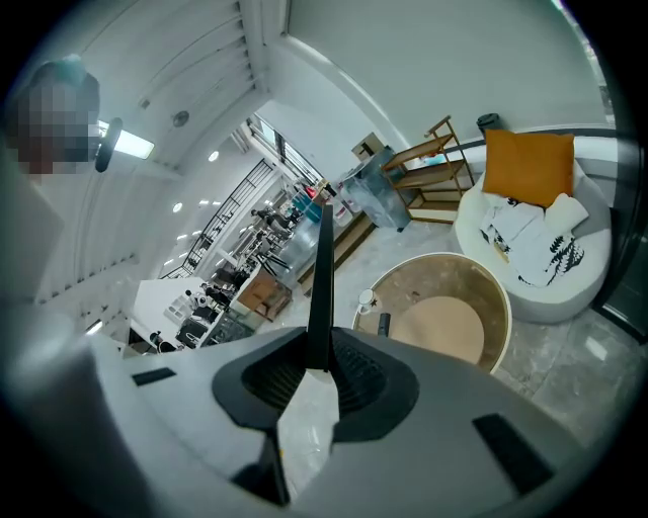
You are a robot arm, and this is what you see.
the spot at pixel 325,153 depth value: 2.5 m
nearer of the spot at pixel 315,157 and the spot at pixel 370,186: the spot at pixel 370,186
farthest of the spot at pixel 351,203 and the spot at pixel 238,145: the spot at pixel 238,145
